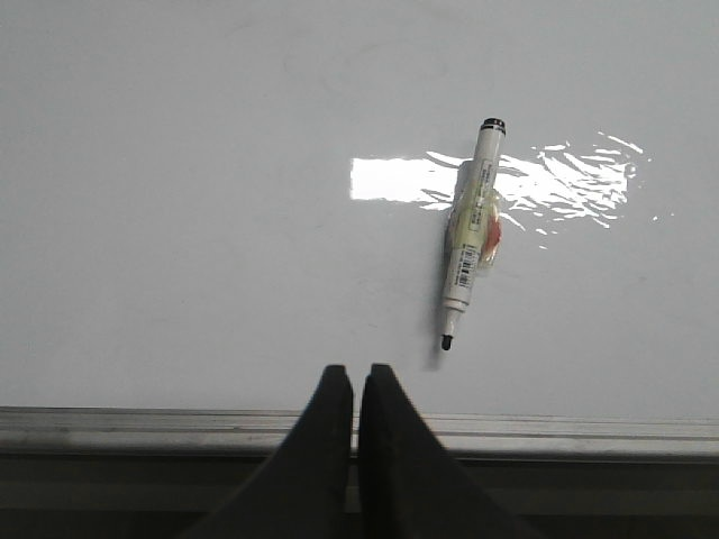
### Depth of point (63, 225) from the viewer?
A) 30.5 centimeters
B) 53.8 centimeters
A

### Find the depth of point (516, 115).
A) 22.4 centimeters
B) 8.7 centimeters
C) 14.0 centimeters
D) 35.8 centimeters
D

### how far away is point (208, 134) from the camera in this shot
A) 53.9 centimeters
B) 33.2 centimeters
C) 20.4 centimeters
B

